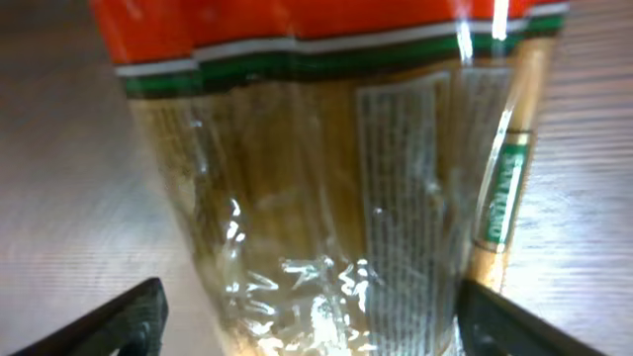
the long spaghetti packet at column 326, row 188 camera distance = 8.2 cm.
farther item, pixel column 258, row 287 vs pixel column 347, row 71 = Pixel column 258, row 287.
d(pixel column 617, row 191, the long spaghetti packet at column 326, row 188) = 7.4 cm.
